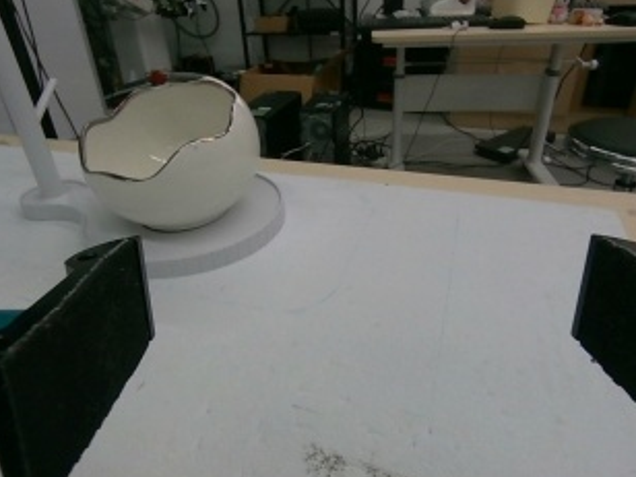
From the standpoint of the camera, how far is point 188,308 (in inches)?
11.45

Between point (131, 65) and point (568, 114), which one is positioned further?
point (131, 65)

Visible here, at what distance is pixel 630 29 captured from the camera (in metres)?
1.241

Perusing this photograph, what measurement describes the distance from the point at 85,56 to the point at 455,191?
2015 millimetres

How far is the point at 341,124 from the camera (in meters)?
1.892

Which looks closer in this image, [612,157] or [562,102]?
[612,157]

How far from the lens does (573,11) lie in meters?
1.341

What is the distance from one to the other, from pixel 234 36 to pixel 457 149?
1611mm

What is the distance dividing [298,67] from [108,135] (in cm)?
256.2

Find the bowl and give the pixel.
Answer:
[170, 157]

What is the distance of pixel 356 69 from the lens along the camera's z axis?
2.762m

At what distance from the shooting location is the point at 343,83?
2828 mm

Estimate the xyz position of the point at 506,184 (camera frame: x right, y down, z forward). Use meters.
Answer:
(0.198, -0.056, 0.472)

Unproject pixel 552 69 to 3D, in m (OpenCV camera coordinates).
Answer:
(0.887, -0.642, 1.693)

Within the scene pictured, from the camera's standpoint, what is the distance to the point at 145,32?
2498mm

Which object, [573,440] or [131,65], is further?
[131,65]

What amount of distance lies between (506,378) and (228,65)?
10.028 ft

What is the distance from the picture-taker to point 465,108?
2216 millimetres
